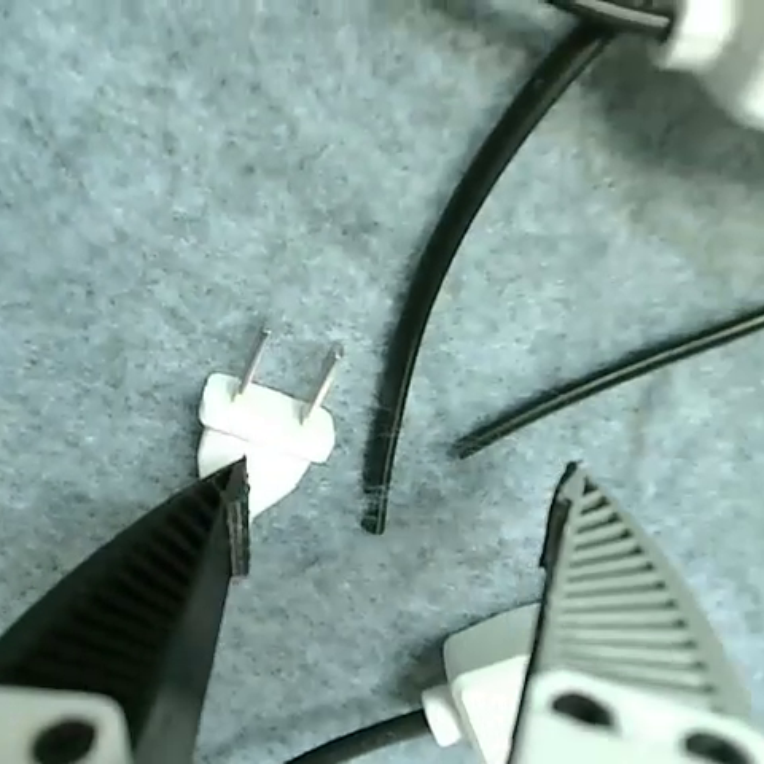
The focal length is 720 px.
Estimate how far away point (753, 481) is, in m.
0.139
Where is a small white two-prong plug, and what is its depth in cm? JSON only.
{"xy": [266, 432], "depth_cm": 13.0}
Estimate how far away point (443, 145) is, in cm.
11.2
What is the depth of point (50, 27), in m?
0.105
